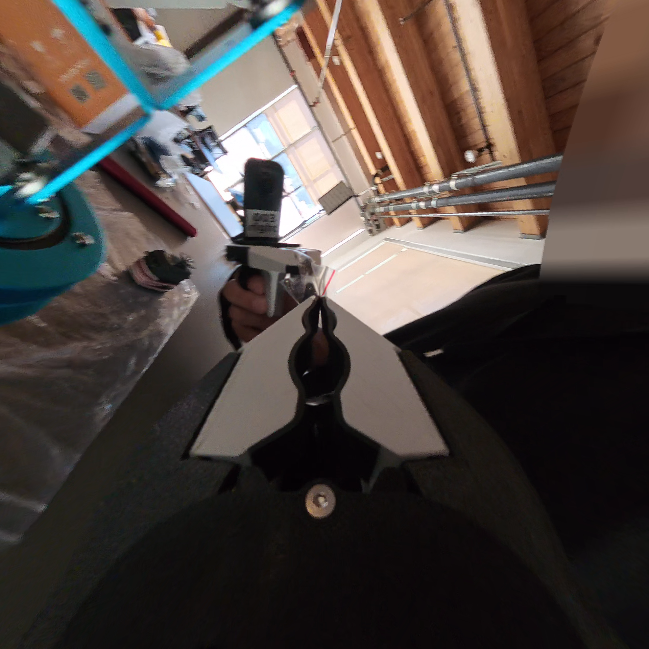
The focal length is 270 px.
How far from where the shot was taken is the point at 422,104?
10.147 feet

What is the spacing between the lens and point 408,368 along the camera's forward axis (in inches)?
3.48

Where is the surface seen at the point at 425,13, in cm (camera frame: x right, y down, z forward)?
(99.9, -306.9, 268.6)

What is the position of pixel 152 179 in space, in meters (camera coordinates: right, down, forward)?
(-0.291, -0.244, 0.461)

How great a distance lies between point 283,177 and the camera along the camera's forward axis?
0.939 feet

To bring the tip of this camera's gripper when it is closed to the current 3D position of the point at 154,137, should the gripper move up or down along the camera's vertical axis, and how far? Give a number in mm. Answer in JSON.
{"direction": "up", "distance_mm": 345}

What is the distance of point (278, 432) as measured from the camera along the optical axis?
0.222ft

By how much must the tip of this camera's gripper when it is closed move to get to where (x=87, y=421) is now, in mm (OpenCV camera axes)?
(-138, 71, 6)

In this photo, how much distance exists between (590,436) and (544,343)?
0.295 feet

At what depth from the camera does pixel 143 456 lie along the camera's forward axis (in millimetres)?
63

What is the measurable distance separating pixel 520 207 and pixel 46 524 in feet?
11.358

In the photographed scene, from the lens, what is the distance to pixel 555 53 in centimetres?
193.5

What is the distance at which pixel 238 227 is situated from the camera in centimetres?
278.7

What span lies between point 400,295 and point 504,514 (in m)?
3.493

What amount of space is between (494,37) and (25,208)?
306.6cm

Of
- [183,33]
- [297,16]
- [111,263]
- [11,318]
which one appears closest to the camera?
[11,318]

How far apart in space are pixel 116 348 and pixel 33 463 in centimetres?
9.3

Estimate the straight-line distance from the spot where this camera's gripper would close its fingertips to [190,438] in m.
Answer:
0.101

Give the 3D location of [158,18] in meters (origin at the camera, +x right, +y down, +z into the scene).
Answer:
(-2.866, -5.264, 4.688)

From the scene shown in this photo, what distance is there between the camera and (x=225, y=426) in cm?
6.9

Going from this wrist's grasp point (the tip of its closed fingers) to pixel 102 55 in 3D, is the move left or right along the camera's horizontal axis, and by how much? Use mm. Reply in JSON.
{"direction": "left", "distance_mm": 57}

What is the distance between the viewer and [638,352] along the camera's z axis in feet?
0.668

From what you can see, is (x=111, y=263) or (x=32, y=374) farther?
(x=111, y=263)

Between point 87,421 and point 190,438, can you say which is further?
point 87,421

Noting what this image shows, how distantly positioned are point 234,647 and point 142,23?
5.152 m

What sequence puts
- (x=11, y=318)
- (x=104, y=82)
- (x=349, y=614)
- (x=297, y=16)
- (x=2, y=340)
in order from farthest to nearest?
(x=297, y=16) → (x=104, y=82) → (x=2, y=340) → (x=11, y=318) → (x=349, y=614)

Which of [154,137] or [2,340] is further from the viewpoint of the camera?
[154,137]
